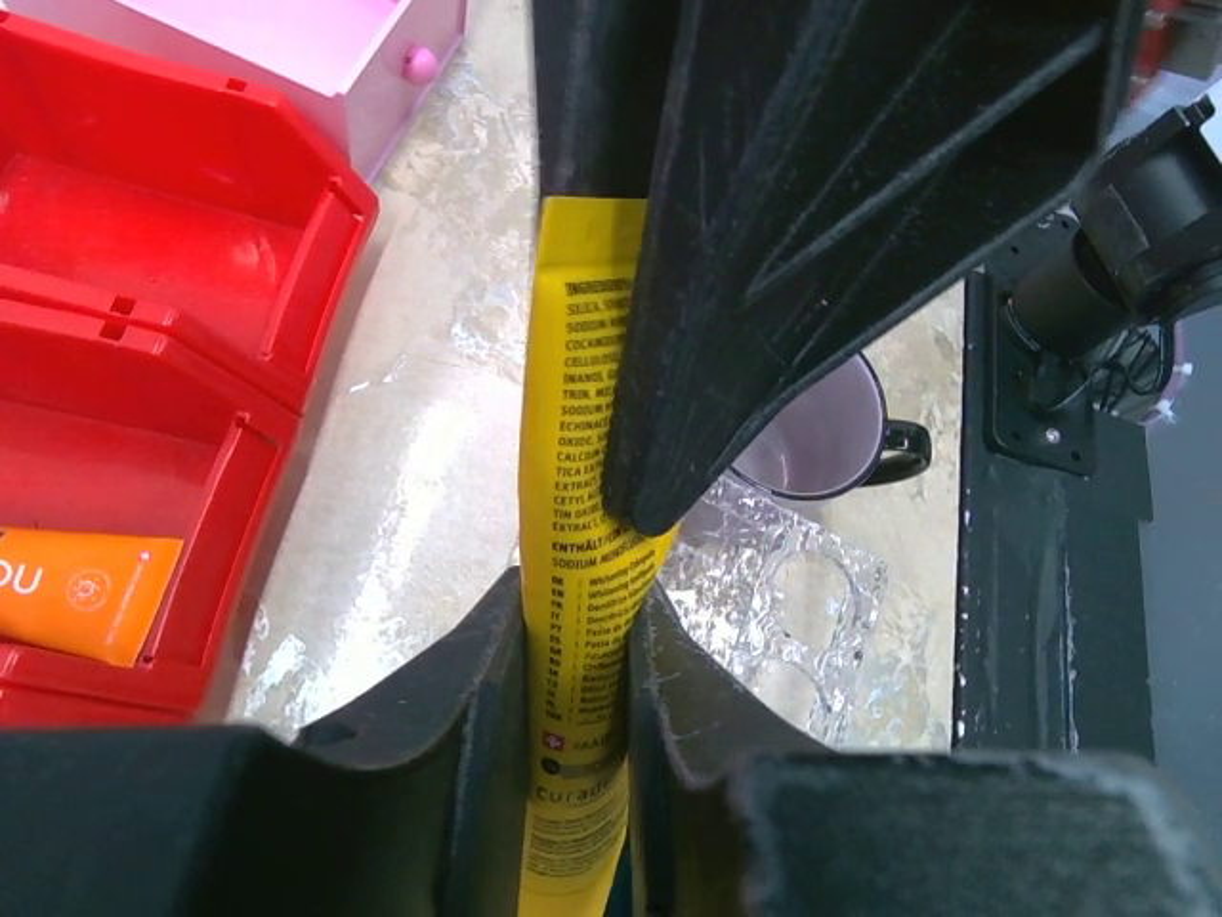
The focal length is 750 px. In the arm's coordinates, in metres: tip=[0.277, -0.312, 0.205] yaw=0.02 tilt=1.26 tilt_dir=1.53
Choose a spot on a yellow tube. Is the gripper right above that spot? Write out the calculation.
Yellow tube: pixel (583, 344)
Where the gripper would land: (582, 587)
Offset right in the image ≈ -0.011 m
Offset up in the image ≈ 0.012 m
Image right, in the arm's axes = (cos(yaw), sin(yaw)) = (cos(0.02), sin(0.02)) = (1.000, 0.020)
Image up, in the arm's axes = (-sin(yaw), cos(yaw)) = (-0.020, 1.000)
Move = offset right · image right + offset up · image up = -0.011 · (1.000, 0.020) + 0.012 · (-0.020, 1.000) = (-0.011, 0.012) m
Target = tip + move = (0.277, -0.312) + (-0.011, 0.012) = (0.266, -0.300) m
Distance to move = √((-0.011)² + 0.012²) = 0.016 m
Lined up (within 0.02 m)? 0.016 < 0.02, so yes
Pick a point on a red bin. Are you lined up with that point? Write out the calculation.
Red bin: pixel (174, 230)
Where the gripper would land: (582, 587)
Offset right in the image ≈ -0.174 m
Offset up in the image ≈ 0.209 m
Image right, in the arm's axes = (cos(yaw), sin(yaw)) = (cos(0.02), sin(0.02)) = (1.000, 0.020)
Image up, in the arm's axes = (-sin(yaw), cos(yaw)) = (-0.020, 1.000)
Move = offset right · image right + offset up · image up = -0.174 · (1.000, 0.020) + 0.209 · (-0.020, 1.000) = (-0.178, 0.206) m
Target = tip + move = (0.277, -0.312) + (-0.178, 0.206) = (0.099, -0.106) m
Distance to move = √((-0.178)² + 0.206²) = 0.272 m
Lined up (within 0.02 m)? 0.272 ≥ 0.02, so no
